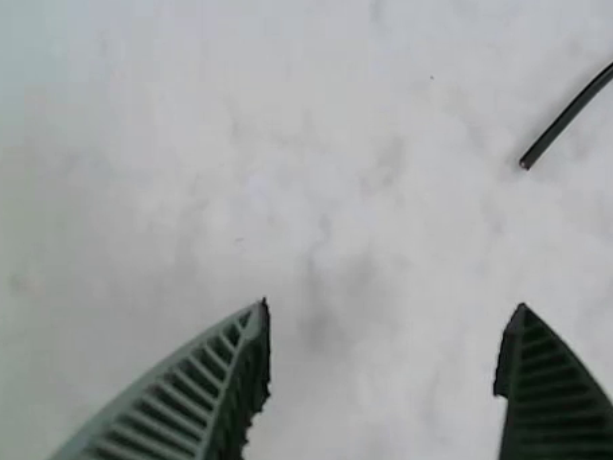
Please report the distance between the lens and the spot at pixel (479, 125). approximately 15.8 cm
What's the distance between the spot at pixel (608, 246) and the spot at pixel (405, 326)? approximately 5.2 cm
Depth to the spot at pixel (467, 435), please. approximately 15.0 cm
what is distance of the spot at pixel (405, 326) to the camera approximately 15.5 cm
